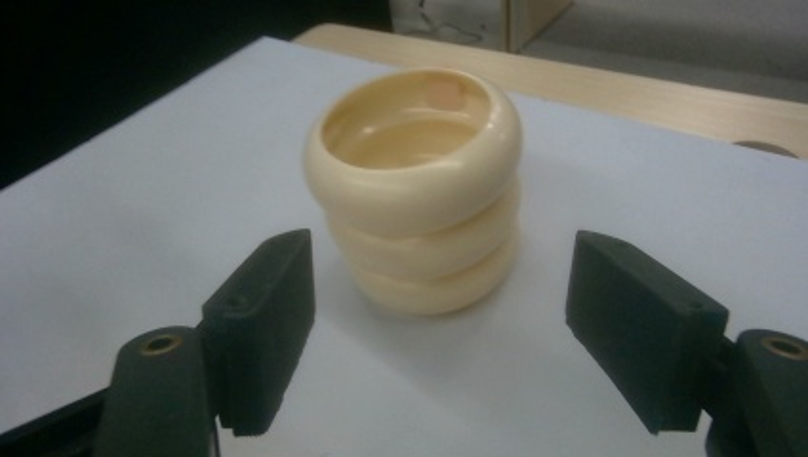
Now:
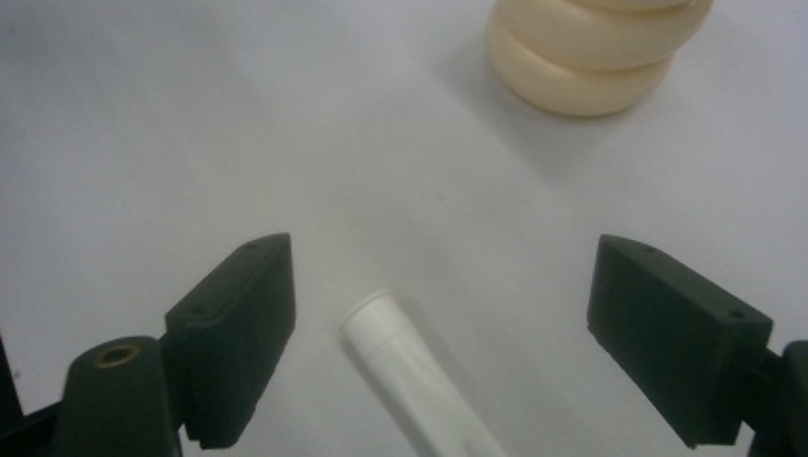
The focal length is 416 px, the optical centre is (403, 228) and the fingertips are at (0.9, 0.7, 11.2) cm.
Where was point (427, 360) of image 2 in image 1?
out of view
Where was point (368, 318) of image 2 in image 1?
out of view
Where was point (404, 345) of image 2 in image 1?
out of view
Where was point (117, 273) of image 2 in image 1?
out of view
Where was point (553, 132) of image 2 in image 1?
[438, 331]
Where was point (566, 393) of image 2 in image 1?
out of view
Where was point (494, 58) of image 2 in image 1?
[361, 286]
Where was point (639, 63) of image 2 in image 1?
[479, 258]
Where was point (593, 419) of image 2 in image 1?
out of view
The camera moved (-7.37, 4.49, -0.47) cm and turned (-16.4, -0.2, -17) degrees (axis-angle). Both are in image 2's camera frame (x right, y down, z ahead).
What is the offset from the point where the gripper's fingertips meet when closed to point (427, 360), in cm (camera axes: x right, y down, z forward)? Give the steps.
Same point in image 1: out of view, so can't triangulate
Estimated depth ≈ 15.6 cm
Right of the camera = (x − centre x) × depth / focal length = (427 − 403) × 15.6 / 416 = 0.9 cm
Down from the camera = (y − centre y) × depth / focal length = (360 − 228) × 15.6 / 416 = 4.9 cm
From the fingertips = (right, down, depth) − fingertips = (0.9, 4.9, 15.6) − (0.9, 0.7, 11.2) = (0.0, 4.2, 4.4) cm
Is that point where the fingertips would close? no
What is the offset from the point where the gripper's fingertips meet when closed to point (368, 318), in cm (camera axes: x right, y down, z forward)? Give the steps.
Same point in image 1: out of view, so can't triangulate
Estimated depth ≈ 16.3 cm
Right of the camera = (x − centre x) × depth / focal length = (368 − 403) × 16.3 / 416 = -1.4 cm
Down from the camera = (y − centre y) × depth / focal length = (318 − 228) × 16.3 / 416 = 3.5 cm
From the fingertips = (right, down, depth) − fingertips = (-1.4, 3.5, 16.3) − (0.9, 0.7, 11.2) = (-2.3, 2.8, 5.1) cm
Is that point where the fingertips would close? no
